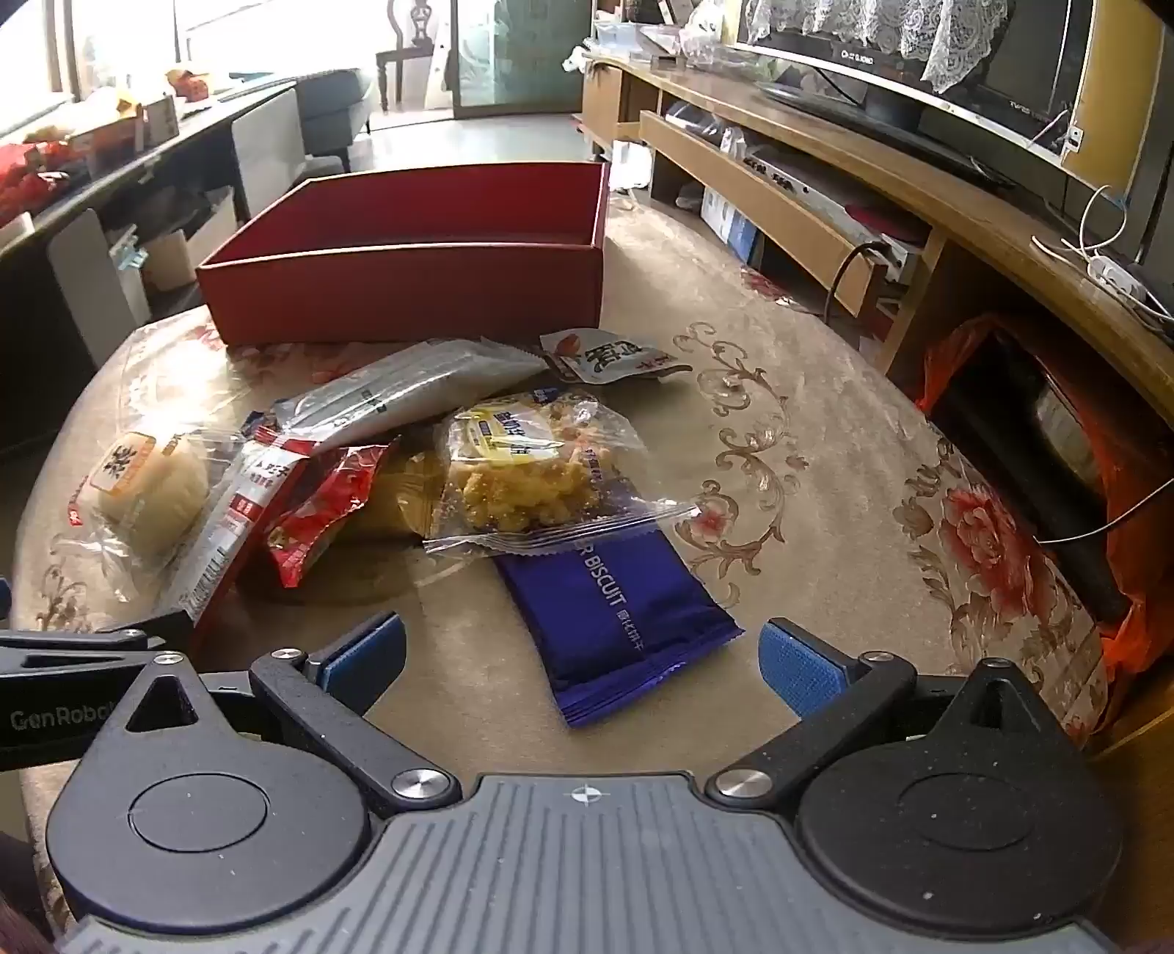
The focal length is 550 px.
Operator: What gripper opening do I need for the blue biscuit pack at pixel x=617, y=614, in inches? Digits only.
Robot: 2.6
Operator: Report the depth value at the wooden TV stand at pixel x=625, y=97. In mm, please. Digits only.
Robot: 1064
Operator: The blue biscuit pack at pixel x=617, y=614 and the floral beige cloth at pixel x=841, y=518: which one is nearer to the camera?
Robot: blue biscuit pack
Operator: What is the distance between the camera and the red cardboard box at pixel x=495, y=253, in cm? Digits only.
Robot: 27.5
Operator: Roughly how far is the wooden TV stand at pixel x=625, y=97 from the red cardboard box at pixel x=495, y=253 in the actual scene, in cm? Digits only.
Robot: 115.2
